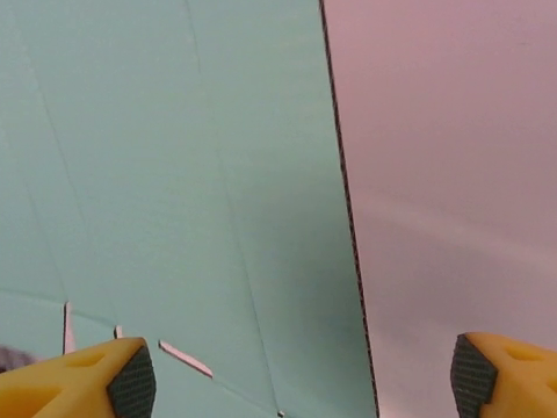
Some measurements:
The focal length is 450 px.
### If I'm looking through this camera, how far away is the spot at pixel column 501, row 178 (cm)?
25.4 centimetres

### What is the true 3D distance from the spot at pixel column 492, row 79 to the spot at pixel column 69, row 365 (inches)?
11.1 inches

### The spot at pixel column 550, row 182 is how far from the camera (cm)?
23.5 centimetres

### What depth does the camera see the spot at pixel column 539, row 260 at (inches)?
9.0 inches

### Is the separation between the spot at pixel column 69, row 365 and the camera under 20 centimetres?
yes

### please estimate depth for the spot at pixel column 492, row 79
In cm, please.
27.6 centimetres

